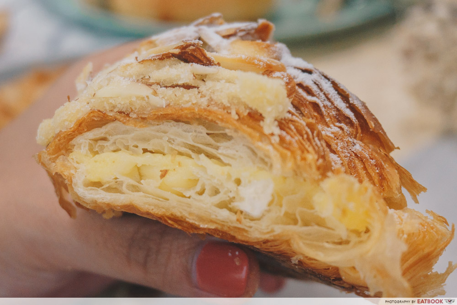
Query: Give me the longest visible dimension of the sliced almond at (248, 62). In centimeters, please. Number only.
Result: 1.9
